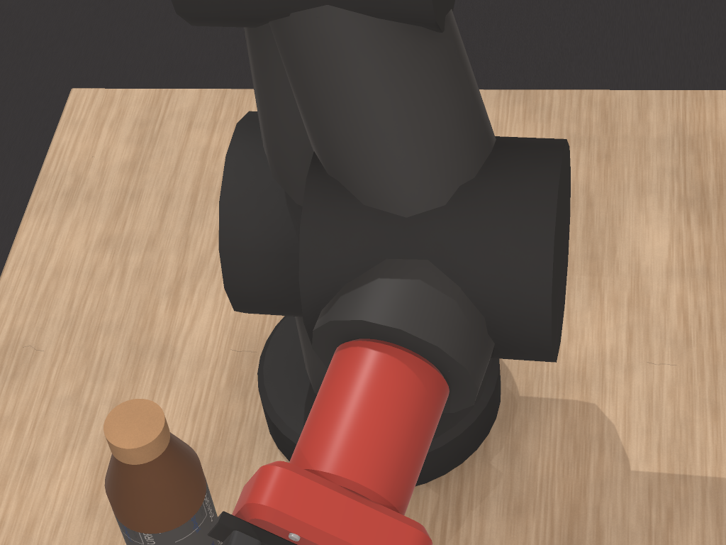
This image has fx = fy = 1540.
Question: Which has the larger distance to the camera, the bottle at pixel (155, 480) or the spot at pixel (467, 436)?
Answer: spot at pixel (467, 436)

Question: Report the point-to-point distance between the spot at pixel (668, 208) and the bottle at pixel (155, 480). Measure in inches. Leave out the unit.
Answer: 16.3

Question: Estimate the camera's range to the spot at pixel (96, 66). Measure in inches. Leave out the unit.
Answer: 84.0

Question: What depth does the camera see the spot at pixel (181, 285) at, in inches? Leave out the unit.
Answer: 39.4

